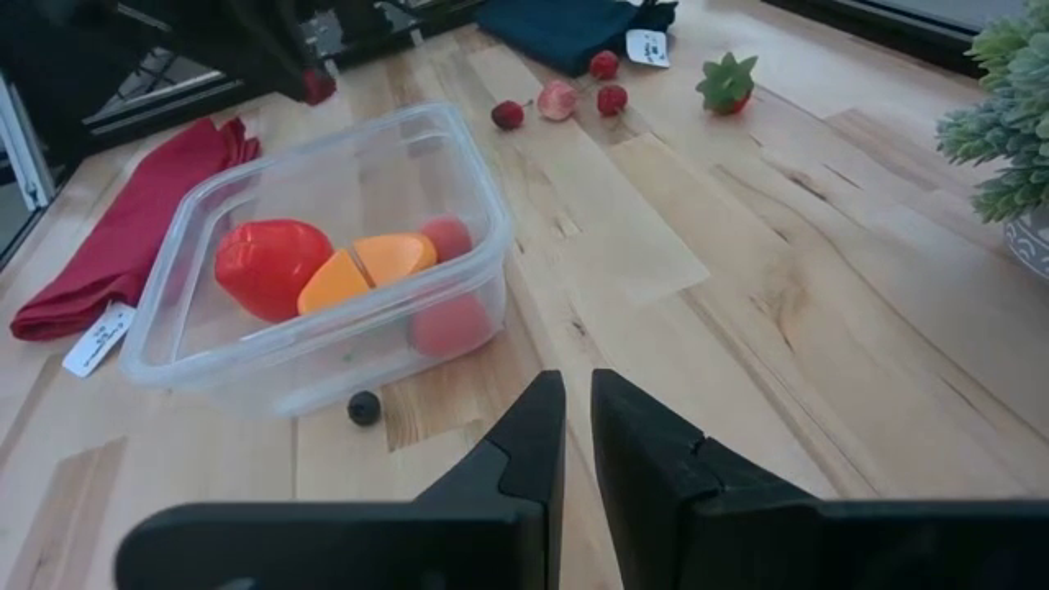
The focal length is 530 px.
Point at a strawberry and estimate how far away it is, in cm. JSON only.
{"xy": [726, 87], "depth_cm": 35.5}
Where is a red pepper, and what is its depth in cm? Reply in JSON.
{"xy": [274, 251], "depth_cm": 28.0}
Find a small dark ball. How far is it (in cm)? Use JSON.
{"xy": [363, 408], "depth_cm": 24.8}
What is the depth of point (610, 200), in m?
0.333
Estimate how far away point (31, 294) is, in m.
0.415
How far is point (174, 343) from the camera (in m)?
0.234
